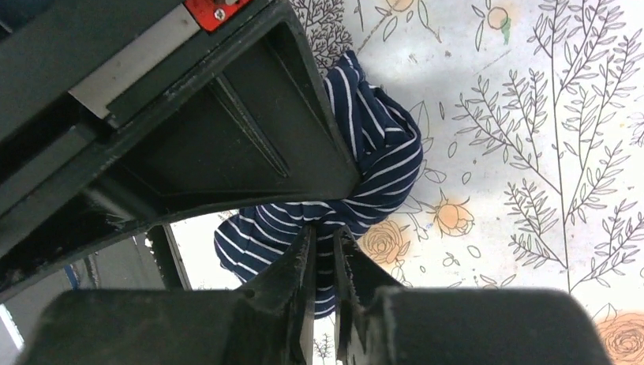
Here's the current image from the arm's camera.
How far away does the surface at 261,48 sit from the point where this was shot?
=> The camera is 91 mm from the surface at 261,48.
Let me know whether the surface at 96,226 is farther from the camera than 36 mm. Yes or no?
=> yes
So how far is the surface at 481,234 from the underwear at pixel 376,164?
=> Roughly 75 mm.
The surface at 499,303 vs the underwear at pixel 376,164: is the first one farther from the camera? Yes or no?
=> no
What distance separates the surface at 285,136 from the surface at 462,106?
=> roughly 89 mm
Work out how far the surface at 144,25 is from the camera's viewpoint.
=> Around 62 mm.
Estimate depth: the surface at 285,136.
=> I'd estimate 109 mm.
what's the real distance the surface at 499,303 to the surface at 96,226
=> Best guess: 89 mm.
